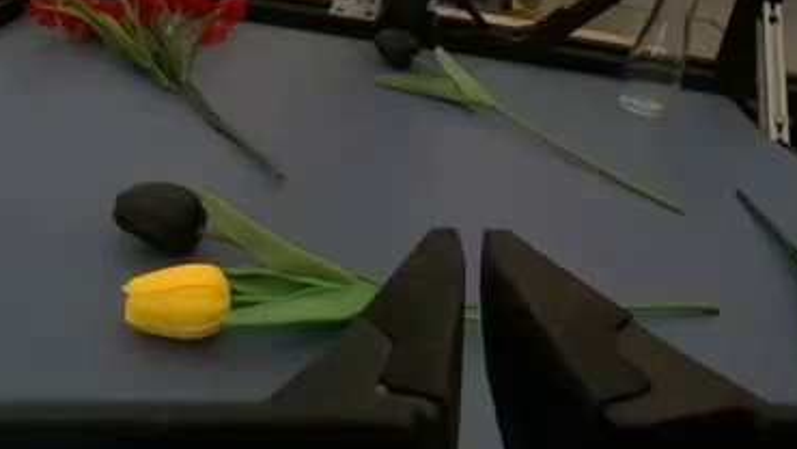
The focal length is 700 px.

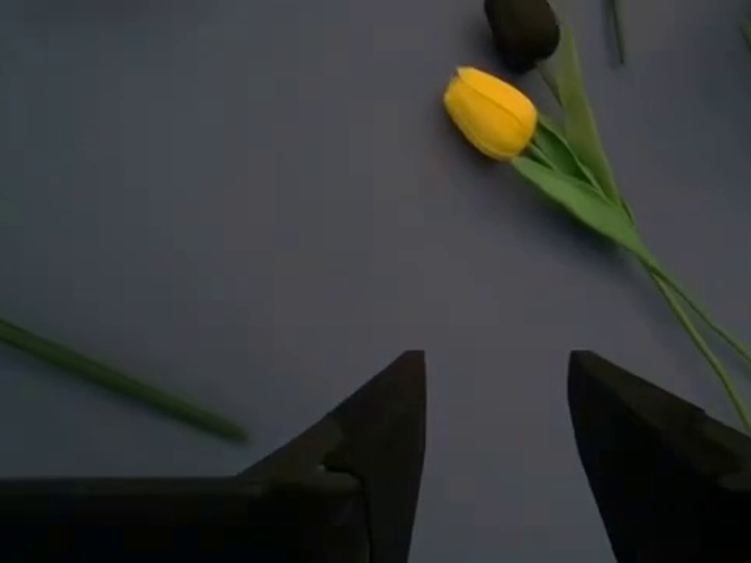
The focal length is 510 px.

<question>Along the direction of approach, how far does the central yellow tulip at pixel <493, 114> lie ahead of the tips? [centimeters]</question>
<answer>15.4 cm</answer>
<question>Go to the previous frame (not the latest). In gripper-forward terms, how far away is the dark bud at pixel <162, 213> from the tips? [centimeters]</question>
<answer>23.0 cm</answer>
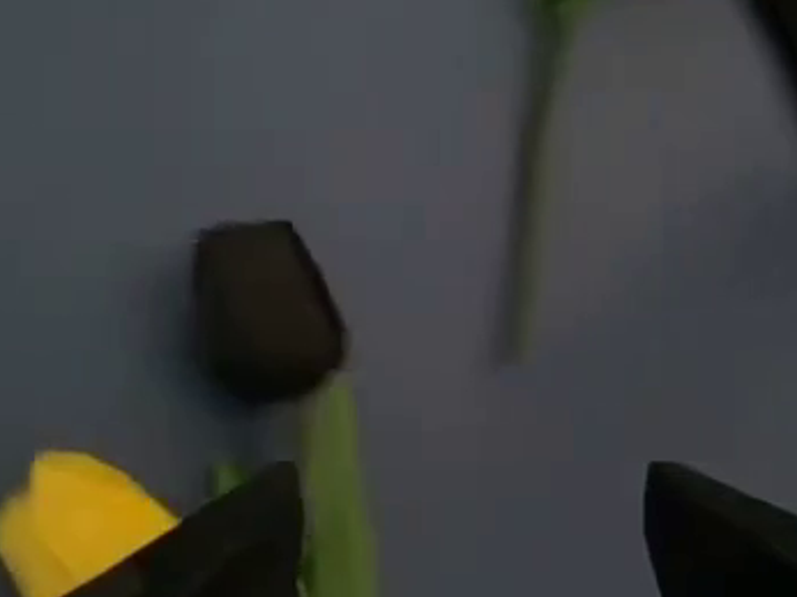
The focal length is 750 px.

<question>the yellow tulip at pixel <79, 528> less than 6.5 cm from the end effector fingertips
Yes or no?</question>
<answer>No</answer>
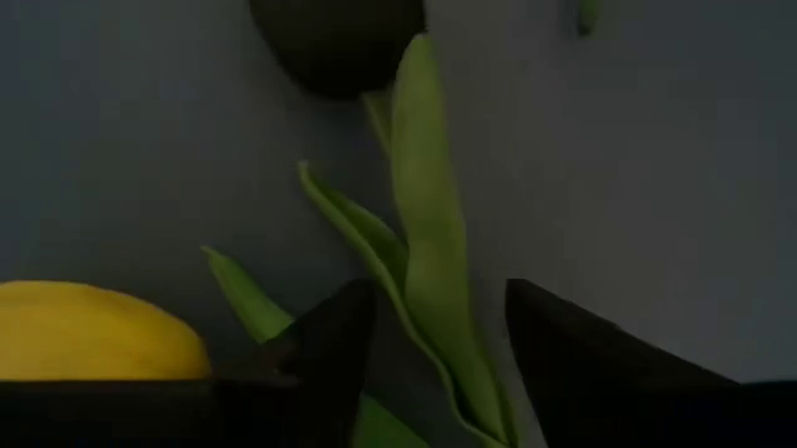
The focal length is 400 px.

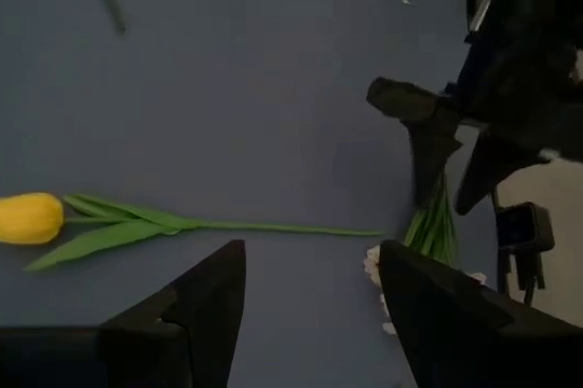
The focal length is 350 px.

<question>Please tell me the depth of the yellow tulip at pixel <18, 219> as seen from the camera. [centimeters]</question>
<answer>21.9 cm</answer>
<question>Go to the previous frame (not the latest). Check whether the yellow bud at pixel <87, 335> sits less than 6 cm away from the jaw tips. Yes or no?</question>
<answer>No</answer>
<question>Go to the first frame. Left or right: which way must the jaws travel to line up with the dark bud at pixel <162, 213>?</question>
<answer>Left</answer>
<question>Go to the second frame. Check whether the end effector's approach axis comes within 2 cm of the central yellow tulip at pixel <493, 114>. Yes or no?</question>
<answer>No</answer>
